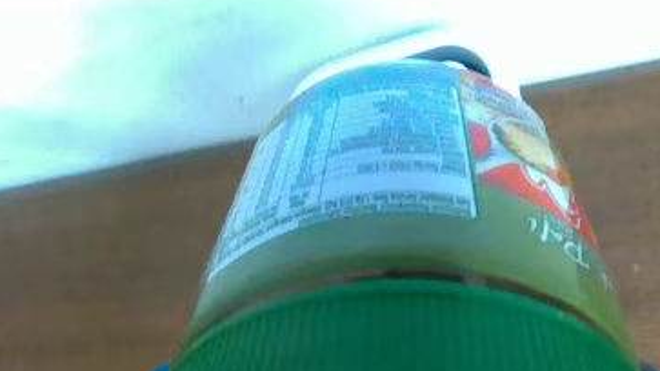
(1) Is the surface at (279, 48) in front of the surface at (155, 346), as seen from the camera? Yes or no?
Solution: yes
(2) Could you work out the distance between the surface at (575, 137) and the surface at (399, 42), in inches? A rough figure will do.
Solution: 4 inches
(3) Assess if the surface at (399, 42) is at a larger distance from the camera than the surface at (197, 210). Yes or no?
Solution: no
(4) The surface at (595, 337) — depth, in inches? A rough figure will do.
Solution: 3 inches
(5) Please report the distance between the lens and the surface at (575, 137). [inches] A rough figure will do.
Solution: 10 inches
(6) Determine whether the surface at (150, 150) is located at a distance greater than 30 inches from the camera. Yes or no?
Solution: no
(7) Find the distance between the surface at (155, 346) and the surface at (150, 150). [inches] A rough figure will do.
Solution: 5 inches
